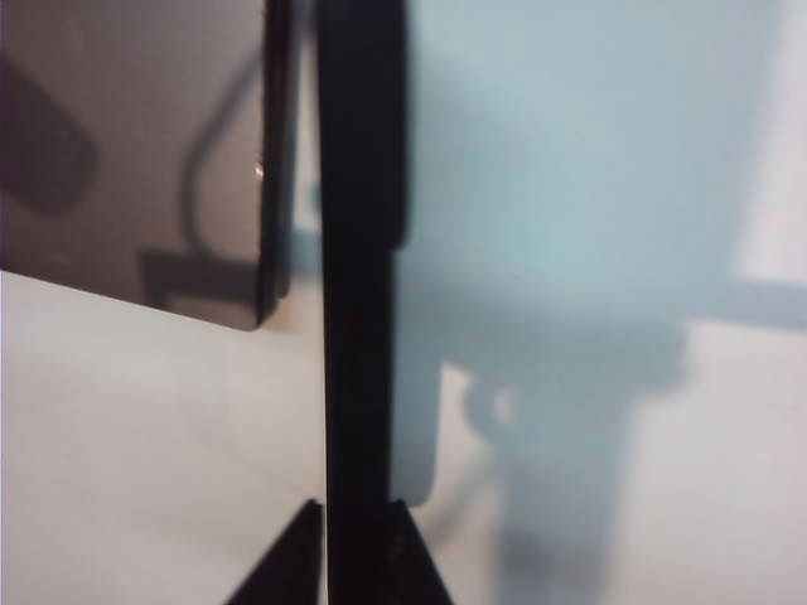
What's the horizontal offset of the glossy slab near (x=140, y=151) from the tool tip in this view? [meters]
left by 0.059 meters
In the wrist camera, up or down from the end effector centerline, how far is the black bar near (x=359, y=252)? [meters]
up by 0.010 meters
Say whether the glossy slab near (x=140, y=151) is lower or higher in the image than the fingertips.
higher
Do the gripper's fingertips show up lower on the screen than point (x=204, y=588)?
no
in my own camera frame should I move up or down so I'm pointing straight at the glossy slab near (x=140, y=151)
up
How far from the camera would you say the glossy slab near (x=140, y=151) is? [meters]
0.142 meters
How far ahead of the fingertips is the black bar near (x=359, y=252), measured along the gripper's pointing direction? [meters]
0.080 meters
